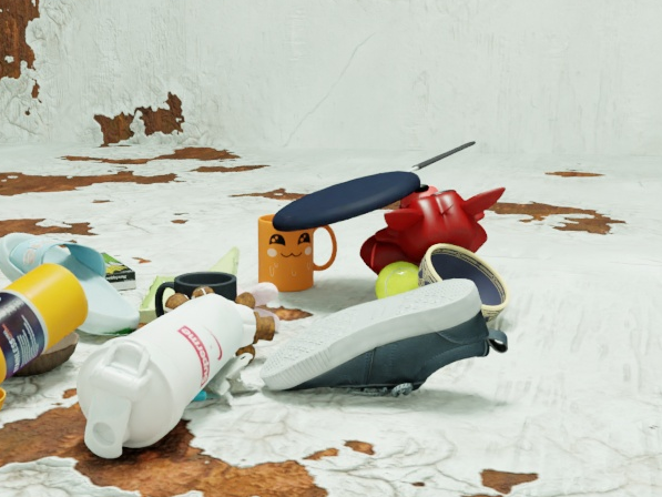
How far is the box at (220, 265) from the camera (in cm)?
132.7
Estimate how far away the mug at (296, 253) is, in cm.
141.8
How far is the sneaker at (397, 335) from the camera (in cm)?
98.6
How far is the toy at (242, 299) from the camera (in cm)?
108.8
